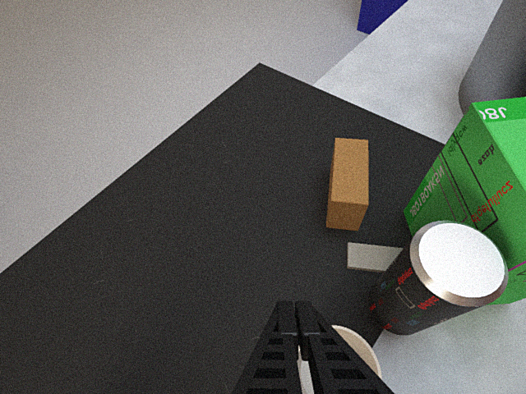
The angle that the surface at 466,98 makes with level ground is 88°.
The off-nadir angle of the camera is 32°.
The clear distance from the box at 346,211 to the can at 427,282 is 5.7 cm.
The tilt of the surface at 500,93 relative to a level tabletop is 88°.
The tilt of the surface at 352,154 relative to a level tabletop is 0°.
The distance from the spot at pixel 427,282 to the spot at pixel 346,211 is 13.3 cm.
